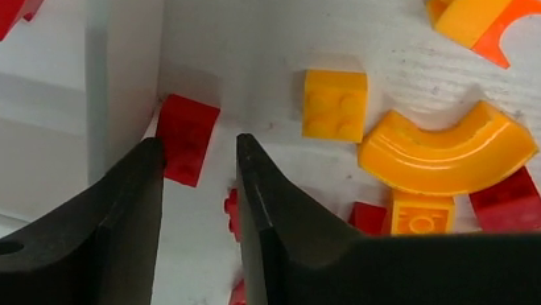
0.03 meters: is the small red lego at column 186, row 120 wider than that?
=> No.
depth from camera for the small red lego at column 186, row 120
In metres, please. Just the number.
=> 0.15
